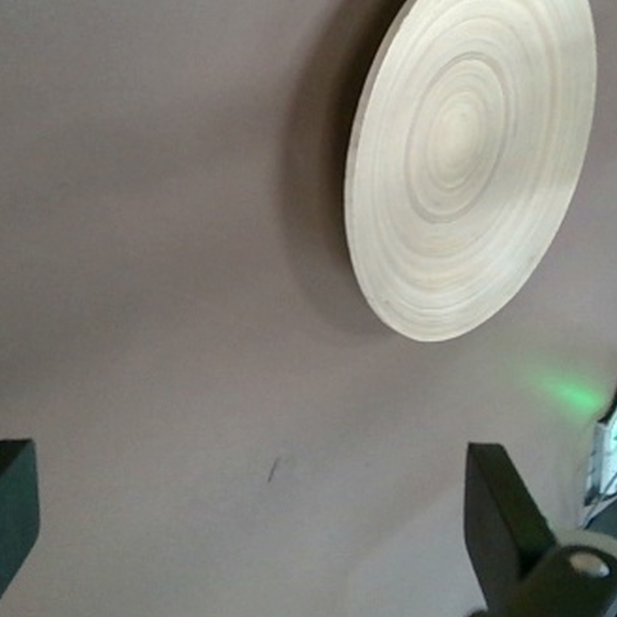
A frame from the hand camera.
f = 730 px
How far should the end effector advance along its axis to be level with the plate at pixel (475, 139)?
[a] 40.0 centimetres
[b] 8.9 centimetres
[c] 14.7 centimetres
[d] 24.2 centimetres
[a] 40.0 centimetres

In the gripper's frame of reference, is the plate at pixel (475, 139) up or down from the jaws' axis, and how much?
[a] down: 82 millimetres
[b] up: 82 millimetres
[b] up: 82 millimetres

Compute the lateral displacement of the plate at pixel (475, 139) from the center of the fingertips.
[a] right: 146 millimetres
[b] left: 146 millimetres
[a] right: 146 millimetres

